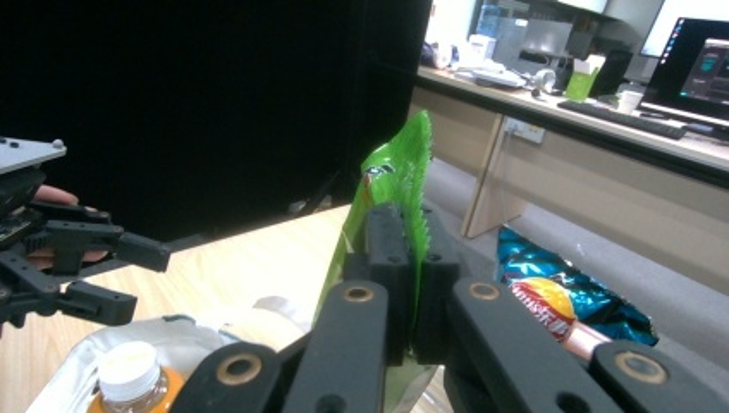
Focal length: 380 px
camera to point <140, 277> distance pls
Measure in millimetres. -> 511 millimetres.
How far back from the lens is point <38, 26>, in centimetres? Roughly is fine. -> 89 centimetres.
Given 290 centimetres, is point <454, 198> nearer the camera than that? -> Yes.
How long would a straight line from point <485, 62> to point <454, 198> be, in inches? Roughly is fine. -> 31 inches.
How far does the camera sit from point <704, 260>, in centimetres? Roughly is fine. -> 127 centimetres.
